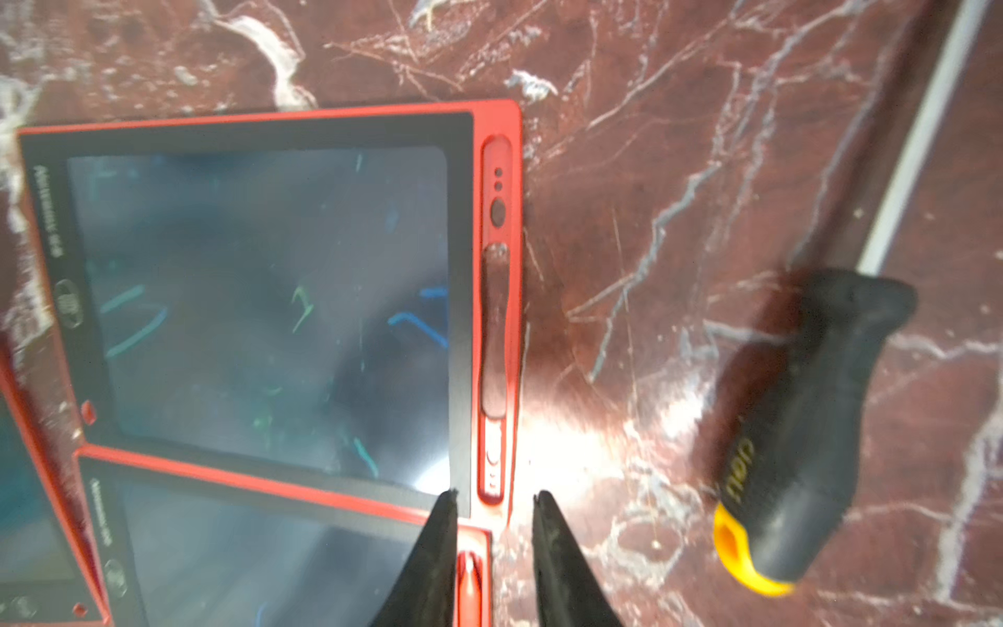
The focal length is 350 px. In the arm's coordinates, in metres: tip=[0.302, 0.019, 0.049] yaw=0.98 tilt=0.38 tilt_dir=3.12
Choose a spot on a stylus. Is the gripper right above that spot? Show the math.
Stylus: at (469, 579)
Where the gripper would land: (516, 438)
Error right in the picture ≈ -0.018 m
Error up in the picture ≈ -0.061 m
Picture right, in the arm's axes = (cos(yaw), sin(yaw)) = (cos(0.98), sin(0.98)) = (0.557, 0.830)
Picture up, in the arm's axes = (-sin(yaw), cos(yaw)) = (-0.830, 0.557)
Move = error right · picture right + error up · picture up = -0.018 · (0.557, 0.830) + (-0.061) · (-0.830, 0.557) = (0.041, -0.049) m
Target = tip + move = (0.302, 0.019) + (0.041, -0.049) = (0.343, -0.030) m
Distance to move = √(0.041² + (-0.049)²) = 0.064 m
Lined up (within 0.02 m)? 0.064 ≥ 0.02, so no
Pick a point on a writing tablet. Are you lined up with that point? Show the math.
Writing tablet: at (261, 549)
Where the gripper would land: (516, 438)
Error right in the picture ≈ -0.122 m
Error up in the picture ≈ -0.067 m
Picture right, in the arm's axes = (cos(yaw), sin(yaw)) = (cos(0.98), sin(0.98)) = (0.557, 0.830)
Picture up, in the arm's axes = (-sin(yaw), cos(yaw)) = (-0.830, 0.557)
Move = error right · picture right + error up · picture up = -0.122 · (0.557, 0.830) + (-0.067) · (-0.830, 0.557) = (-0.012, -0.139) m
Target = tip + move = (0.302, 0.019) + (-0.012, -0.139) = (0.290, -0.120) m
Distance to move = √((-0.012)² + (-0.139)²) = 0.140 m
Lined up (within 0.02 m)? 0.140 ≥ 0.02, so no
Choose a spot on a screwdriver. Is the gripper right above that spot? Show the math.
Screwdriver: at (804, 433)
Where the gripper would land: (516, 438)
Error right in the picture ≈ 0.079 m
Error up in the picture ≈ 0.020 m
Picture right, in the arm's axes = (cos(yaw), sin(yaw)) = (cos(0.98), sin(0.98)) = (0.557, 0.830)
Picture up, in the arm's axes = (-sin(yaw), cos(yaw)) = (-0.830, 0.557)
Move = error right · picture right + error up · picture up = 0.079 · (0.557, 0.830) + 0.020 · (-0.830, 0.557) = (0.027, 0.077) m
Target = tip + move = (0.302, 0.019) + (0.027, 0.077) = (0.329, 0.096) m
Distance to move = √(0.027² + 0.077²) = 0.082 m
Lined up (within 0.02 m)? 0.082 ≥ 0.02, so no
